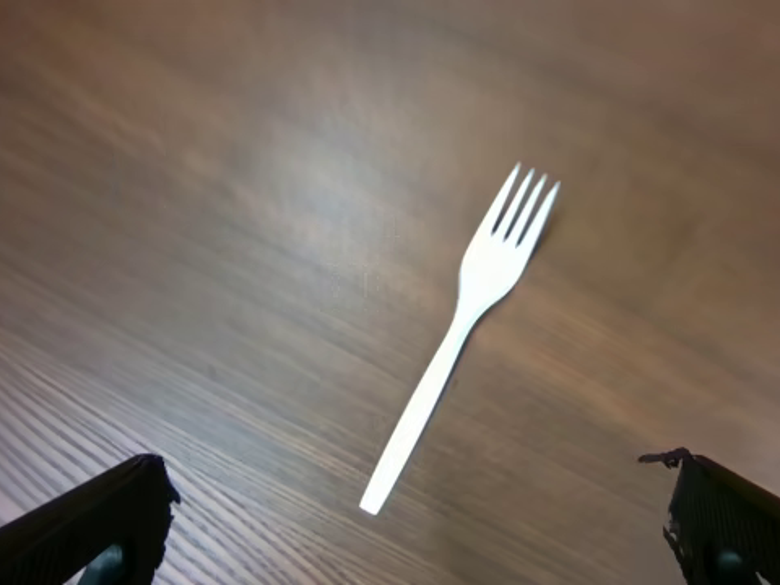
**I need the distance between the fingertips and the thin white plastic utensil. Answer in mm. Digits only.**
164

